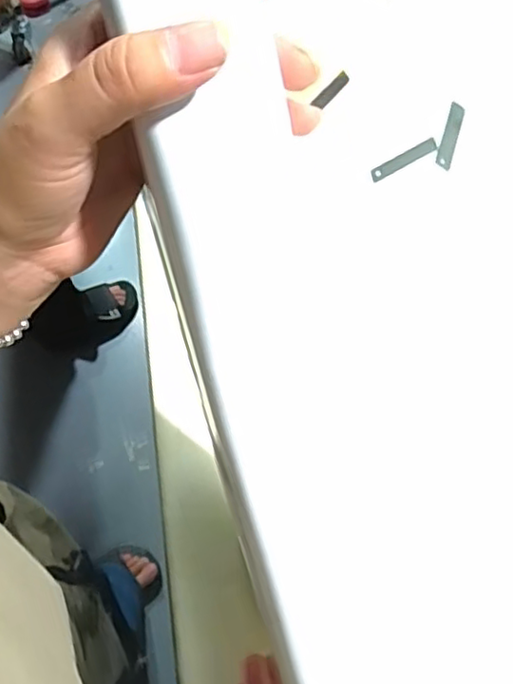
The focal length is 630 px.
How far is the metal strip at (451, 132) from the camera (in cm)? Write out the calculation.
Edges: (458, 104), (441, 168)
Real size: about 7.1 cm
Size in the image = sqrt((458 - 441)^2 + (168 - 104)^2) = 66 px
Depth = focal length * real size / size in the image = 630 * 7.1 / 66 = 67.8 cm
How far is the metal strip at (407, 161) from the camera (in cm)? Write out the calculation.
Edges: (371, 178), (436, 143)
Real size: about 7.8 cm
Size in the image = sqrt((436 - 371)^2 + (178 - 143)^2) = 74 px
Depth = focal length * real size / size in the image = 630 * 7.8 / 74 = 66.4 cm
